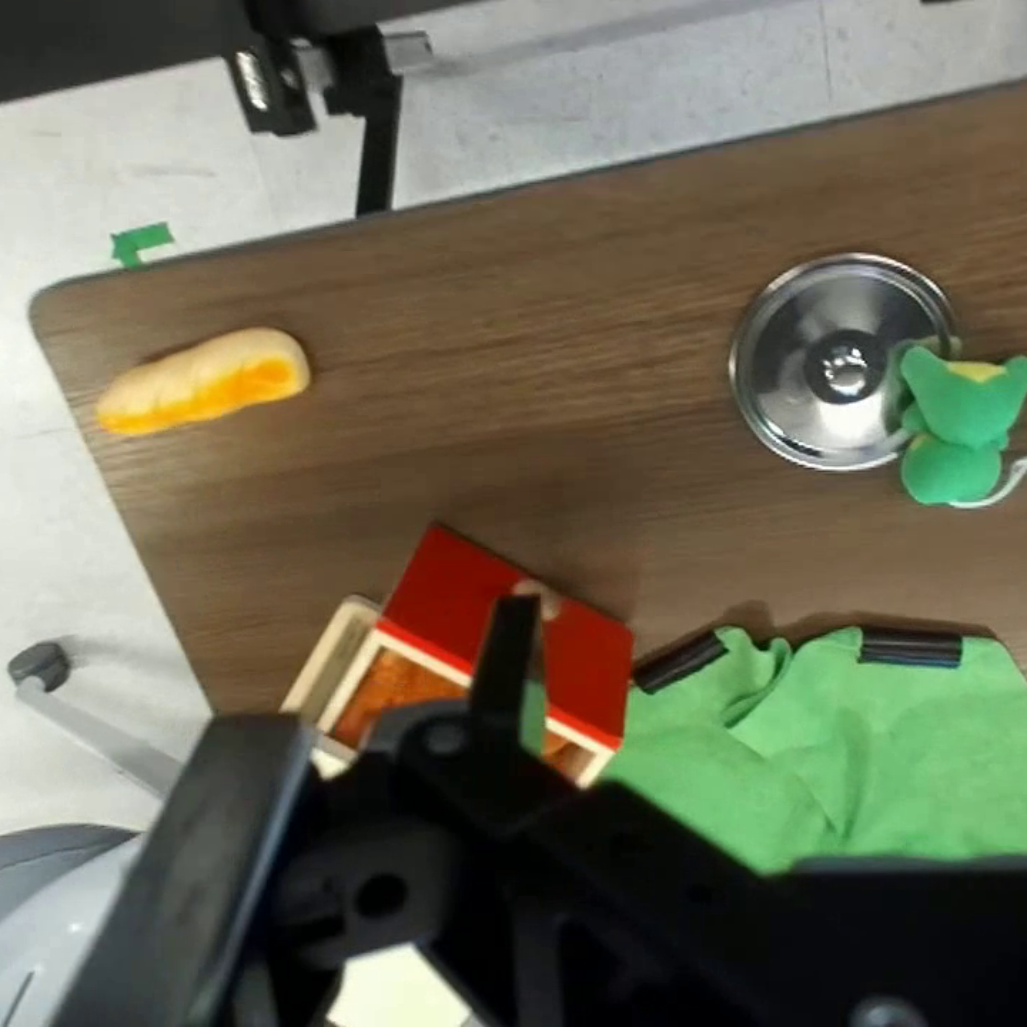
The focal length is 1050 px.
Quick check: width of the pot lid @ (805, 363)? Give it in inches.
3.1 inches
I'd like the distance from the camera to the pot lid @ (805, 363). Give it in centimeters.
46.5 centimeters
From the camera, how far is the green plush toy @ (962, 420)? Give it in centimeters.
43.8 centimeters
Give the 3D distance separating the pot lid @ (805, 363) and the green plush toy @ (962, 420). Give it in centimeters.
7.3 centimeters
